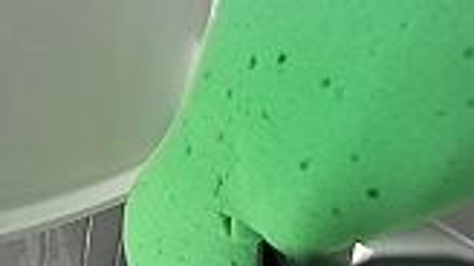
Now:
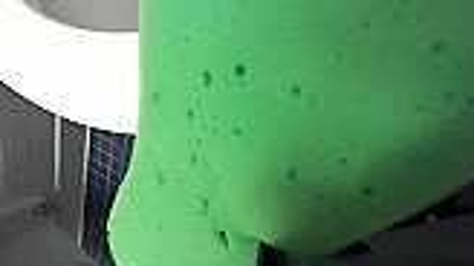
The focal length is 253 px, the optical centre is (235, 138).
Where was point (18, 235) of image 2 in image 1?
out of view
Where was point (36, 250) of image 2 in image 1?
out of view
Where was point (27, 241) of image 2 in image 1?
out of view
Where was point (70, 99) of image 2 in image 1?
out of view
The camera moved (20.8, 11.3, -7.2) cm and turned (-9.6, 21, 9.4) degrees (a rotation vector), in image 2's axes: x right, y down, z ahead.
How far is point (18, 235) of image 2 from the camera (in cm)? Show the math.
Match in image 1: out of view, so can't triangulate
Estimated depth ≈ 75.2 cm
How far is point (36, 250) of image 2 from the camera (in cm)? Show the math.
Match in image 1: out of view, so can't triangulate
Estimated depth ≈ 76.4 cm
